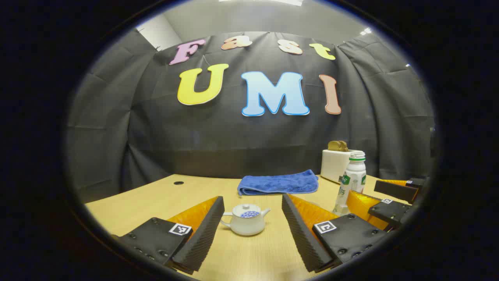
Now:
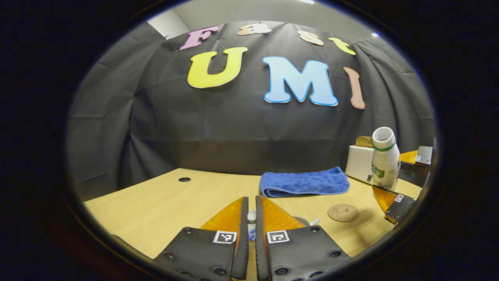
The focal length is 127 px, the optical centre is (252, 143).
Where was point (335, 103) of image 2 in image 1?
[307, 112]
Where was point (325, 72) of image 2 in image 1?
[299, 82]
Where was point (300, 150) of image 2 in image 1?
[276, 155]
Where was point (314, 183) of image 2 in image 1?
[284, 183]
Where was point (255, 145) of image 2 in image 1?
[236, 153]
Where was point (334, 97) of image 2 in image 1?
[306, 107]
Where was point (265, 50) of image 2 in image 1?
[244, 65]
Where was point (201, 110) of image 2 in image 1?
[190, 124]
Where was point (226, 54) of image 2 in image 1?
[210, 72]
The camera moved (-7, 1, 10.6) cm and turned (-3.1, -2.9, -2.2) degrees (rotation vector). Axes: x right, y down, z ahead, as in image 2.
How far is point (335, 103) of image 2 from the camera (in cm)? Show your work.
Same point in image 1: (307, 112)
Lens distortion: too large to triangulate
Depth by eye ≈ 52.4 cm
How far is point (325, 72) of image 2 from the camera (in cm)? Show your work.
Same point in image 1: (299, 82)
Lens distortion: too large to triangulate
Depth by eye ≈ 51.0 cm
